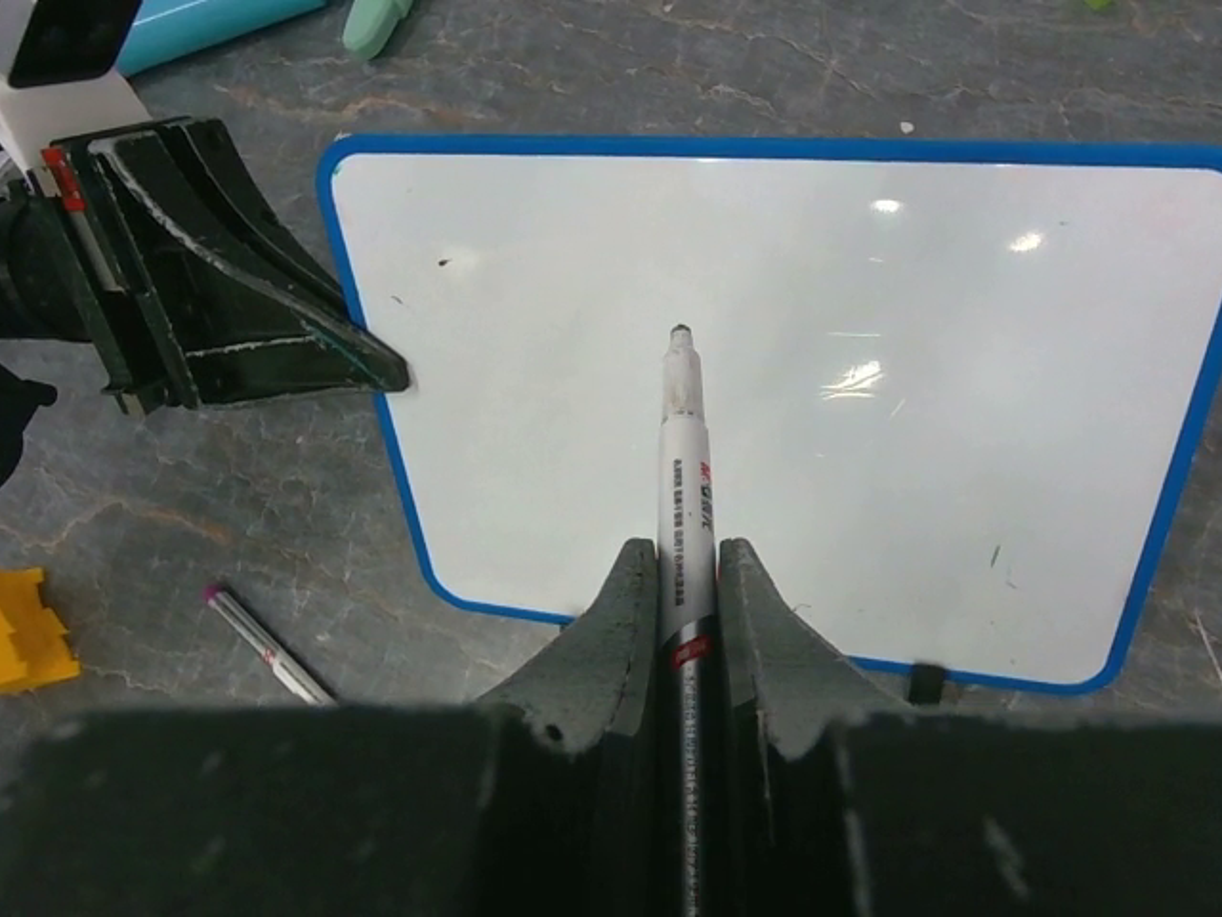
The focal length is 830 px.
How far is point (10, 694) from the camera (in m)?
0.429
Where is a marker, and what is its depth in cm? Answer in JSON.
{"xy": [293, 677], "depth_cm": 40.0}
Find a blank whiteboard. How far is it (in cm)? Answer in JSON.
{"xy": [957, 304], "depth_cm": 24.5}
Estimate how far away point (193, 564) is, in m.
0.431
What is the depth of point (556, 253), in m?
0.276
